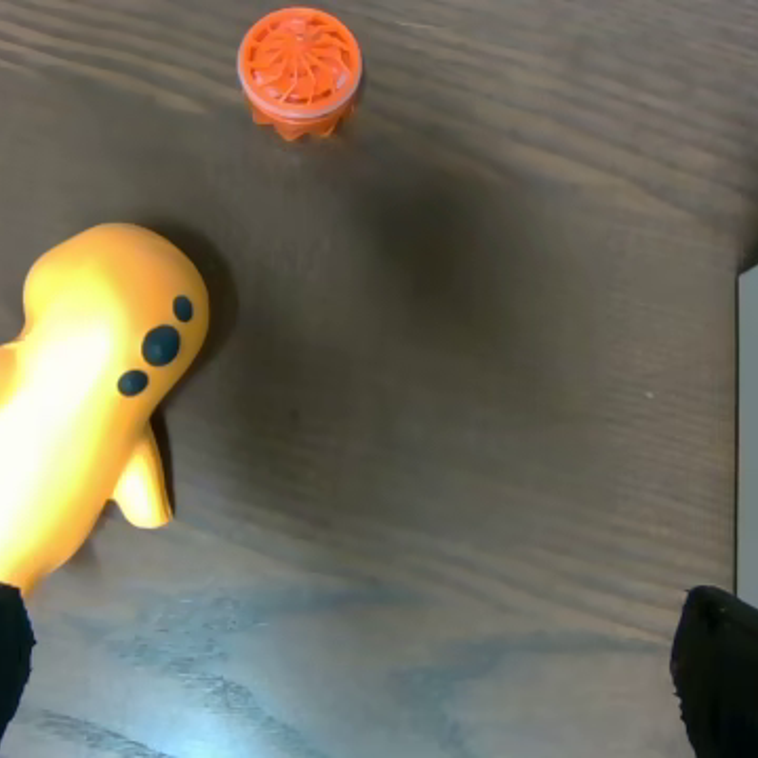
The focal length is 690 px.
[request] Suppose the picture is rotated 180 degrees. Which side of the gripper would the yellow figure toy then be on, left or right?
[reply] Right.
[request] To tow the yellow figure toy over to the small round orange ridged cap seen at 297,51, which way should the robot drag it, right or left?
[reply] Right.
